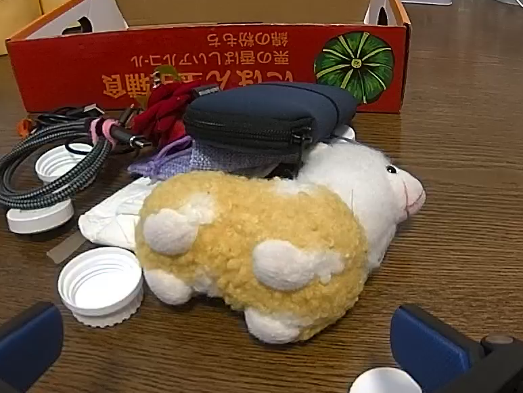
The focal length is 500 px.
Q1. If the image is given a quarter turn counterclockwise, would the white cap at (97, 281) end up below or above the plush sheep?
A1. below

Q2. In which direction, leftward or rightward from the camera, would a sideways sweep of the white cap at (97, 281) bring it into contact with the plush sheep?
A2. rightward

